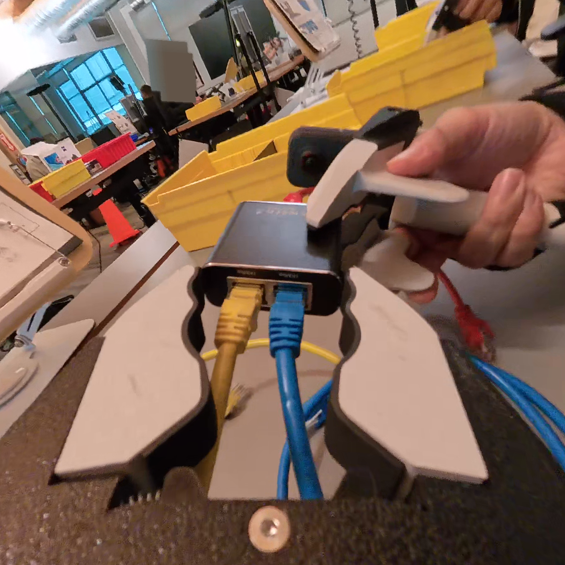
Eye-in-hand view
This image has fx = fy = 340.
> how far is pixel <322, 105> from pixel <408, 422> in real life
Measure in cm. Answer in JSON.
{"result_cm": 56}
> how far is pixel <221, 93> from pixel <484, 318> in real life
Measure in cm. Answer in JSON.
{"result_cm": 392}
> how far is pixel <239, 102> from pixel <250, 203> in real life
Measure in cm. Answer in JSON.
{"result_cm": 337}
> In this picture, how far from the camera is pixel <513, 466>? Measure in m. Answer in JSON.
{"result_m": 0.06}
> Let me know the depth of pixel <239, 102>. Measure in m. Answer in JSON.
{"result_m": 3.11}
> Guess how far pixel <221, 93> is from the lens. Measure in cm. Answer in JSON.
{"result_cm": 353}
